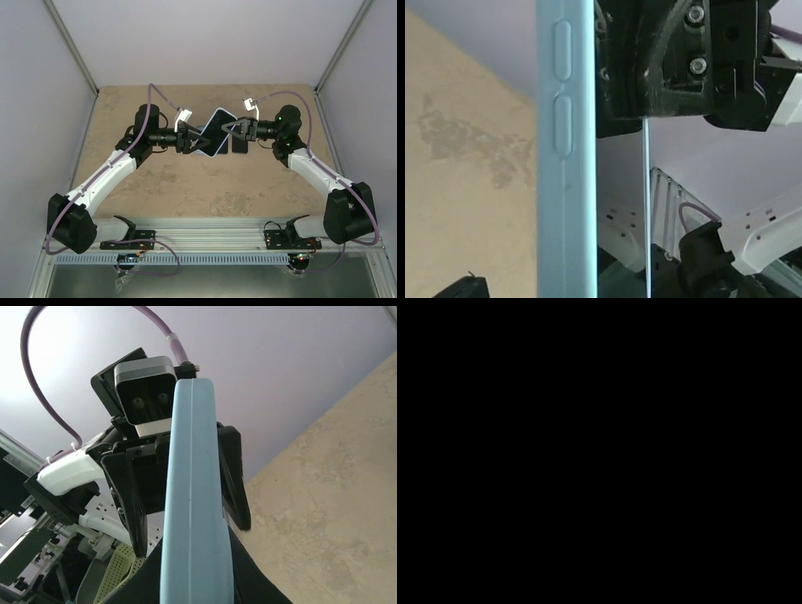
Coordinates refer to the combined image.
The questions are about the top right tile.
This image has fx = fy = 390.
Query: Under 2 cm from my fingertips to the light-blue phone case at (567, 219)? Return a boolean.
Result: false
